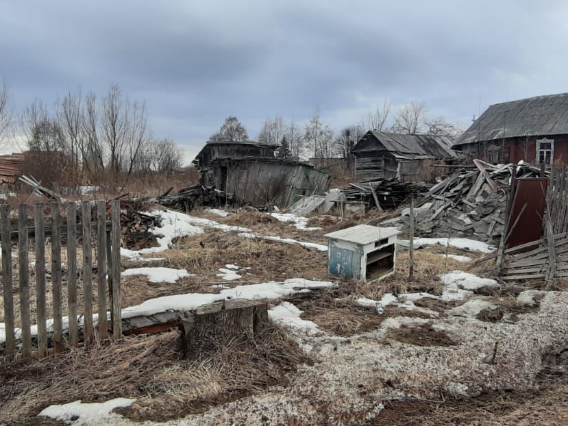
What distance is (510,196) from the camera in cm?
922

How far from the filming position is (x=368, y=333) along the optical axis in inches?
181

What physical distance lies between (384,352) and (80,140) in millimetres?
32958

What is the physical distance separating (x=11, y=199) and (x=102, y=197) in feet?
13.9

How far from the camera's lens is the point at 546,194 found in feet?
30.6

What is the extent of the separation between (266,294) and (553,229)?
6947 millimetres

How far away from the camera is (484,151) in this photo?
91.4 feet

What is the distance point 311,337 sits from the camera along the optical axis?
14.3 feet

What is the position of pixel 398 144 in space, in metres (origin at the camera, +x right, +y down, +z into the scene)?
(8.24, -4.95, 31.46)

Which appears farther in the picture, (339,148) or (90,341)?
(339,148)

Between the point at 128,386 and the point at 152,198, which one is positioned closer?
the point at 128,386

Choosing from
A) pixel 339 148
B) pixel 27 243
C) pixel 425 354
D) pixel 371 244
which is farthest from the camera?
pixel 339 148

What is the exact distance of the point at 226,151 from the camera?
102 ft

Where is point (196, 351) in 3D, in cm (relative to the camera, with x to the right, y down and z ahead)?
(-74, 117, 355)

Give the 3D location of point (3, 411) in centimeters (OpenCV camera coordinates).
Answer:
(-191, 135, 279)

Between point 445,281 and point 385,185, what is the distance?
38.1 ft

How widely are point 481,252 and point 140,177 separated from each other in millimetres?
28832

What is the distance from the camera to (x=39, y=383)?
10.4 feet

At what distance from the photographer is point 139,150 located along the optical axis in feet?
112

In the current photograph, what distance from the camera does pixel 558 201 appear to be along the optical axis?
9.44 meters

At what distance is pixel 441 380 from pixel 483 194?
10715 mm

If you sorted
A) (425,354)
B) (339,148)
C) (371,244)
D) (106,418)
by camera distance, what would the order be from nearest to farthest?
(106,418) → (425,354) → (371,244) → (339,148)
